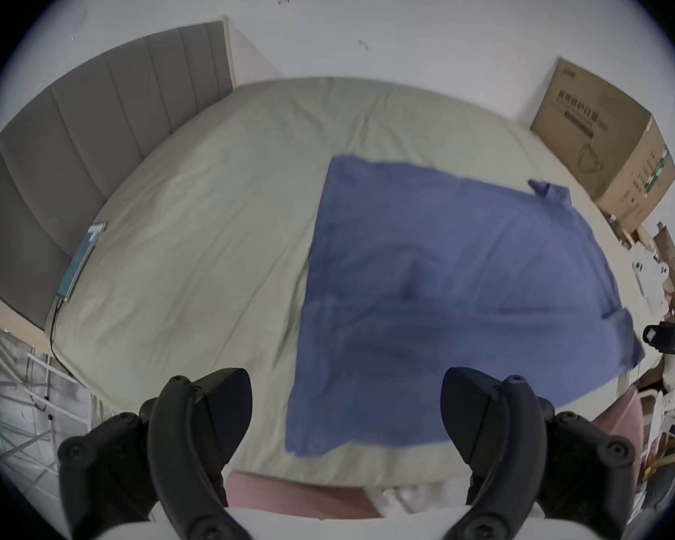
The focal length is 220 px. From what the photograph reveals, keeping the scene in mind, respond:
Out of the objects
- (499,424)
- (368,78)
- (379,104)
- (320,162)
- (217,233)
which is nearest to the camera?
(499,424)

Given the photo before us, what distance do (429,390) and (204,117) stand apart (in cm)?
84.5

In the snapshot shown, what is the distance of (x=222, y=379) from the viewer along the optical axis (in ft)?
0.255

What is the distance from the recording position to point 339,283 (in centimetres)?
21.7

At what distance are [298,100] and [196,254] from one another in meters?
0.545

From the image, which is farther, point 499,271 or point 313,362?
point 499,271

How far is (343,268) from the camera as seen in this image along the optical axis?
0.742 ft

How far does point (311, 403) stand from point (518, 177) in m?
0.571

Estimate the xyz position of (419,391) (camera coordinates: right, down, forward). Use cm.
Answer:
(6.9, 10.4, 16.3)

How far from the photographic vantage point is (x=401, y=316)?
19.8cm

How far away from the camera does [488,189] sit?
0.318 m

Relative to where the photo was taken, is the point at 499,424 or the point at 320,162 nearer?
the point at 499,424

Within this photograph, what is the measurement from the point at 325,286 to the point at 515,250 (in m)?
0.270

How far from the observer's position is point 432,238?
249mm

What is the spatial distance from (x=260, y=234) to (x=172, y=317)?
0.137 meters

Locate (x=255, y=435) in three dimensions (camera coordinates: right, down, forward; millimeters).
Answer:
(-69, 135, 143)

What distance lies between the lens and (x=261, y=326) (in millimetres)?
194

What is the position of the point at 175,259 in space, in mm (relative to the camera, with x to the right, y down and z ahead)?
(-201, -14, 231)

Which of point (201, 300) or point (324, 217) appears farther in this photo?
point (324, 217)

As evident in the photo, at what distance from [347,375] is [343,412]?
0.031 metres

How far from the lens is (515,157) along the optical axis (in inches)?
16.89

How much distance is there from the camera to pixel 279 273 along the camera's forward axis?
22.3 cm

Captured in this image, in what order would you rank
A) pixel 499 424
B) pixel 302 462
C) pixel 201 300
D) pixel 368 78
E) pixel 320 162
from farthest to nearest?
1. pixel 368 78
2. pixel 320 162
3. pixel 201 300
4. pixel 302 462
5. pixel 499 424
